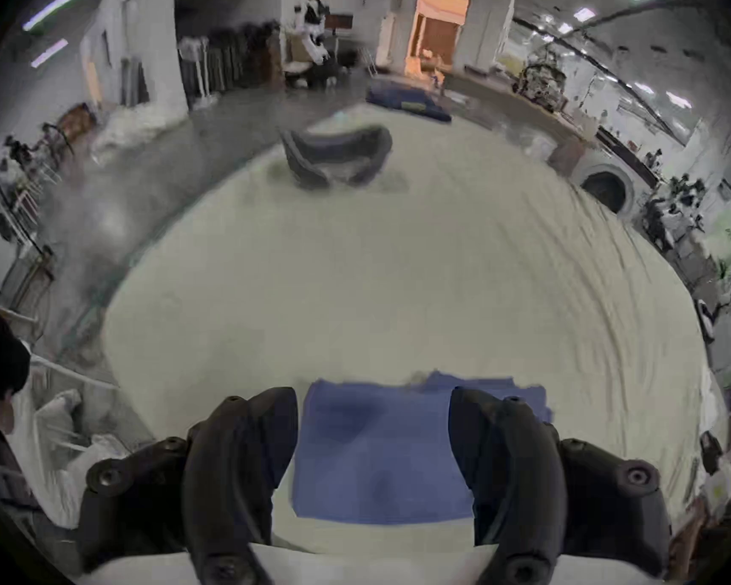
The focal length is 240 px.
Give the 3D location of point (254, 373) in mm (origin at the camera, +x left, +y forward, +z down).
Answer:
(119, 234, 87)

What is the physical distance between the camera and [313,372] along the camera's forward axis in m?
0.245

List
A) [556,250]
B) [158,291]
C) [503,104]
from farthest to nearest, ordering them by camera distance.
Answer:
[503,104]
[556,250]
[158,291]

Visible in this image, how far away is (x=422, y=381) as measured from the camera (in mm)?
253

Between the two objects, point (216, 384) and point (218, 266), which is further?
point (218, 266)

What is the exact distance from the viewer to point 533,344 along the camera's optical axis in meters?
0.291

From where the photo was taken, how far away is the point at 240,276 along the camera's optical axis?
28.9 centimetres

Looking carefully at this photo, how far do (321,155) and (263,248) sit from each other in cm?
21.0

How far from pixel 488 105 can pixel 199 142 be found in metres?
2.557

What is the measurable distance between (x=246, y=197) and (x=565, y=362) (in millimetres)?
586

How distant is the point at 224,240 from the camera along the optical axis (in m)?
0.314

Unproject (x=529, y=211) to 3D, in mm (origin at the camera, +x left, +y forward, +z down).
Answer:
(-388, 467, -188)

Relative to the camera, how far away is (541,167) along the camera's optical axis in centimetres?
67.3

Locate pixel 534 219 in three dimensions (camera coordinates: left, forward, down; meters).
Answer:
(-0.389, 0.453, -0.164)

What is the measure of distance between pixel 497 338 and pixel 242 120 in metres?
3.017

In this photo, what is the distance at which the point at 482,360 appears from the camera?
272 millimetres

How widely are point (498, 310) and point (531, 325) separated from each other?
0.062m

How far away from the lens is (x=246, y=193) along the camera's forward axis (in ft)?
1.214

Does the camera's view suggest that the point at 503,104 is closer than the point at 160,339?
No

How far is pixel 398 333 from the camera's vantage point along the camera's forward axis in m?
0.280

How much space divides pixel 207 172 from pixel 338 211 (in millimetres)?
1840

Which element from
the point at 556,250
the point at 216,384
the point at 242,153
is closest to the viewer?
the point at 216,384

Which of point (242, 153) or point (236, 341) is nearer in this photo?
point (236, 341)
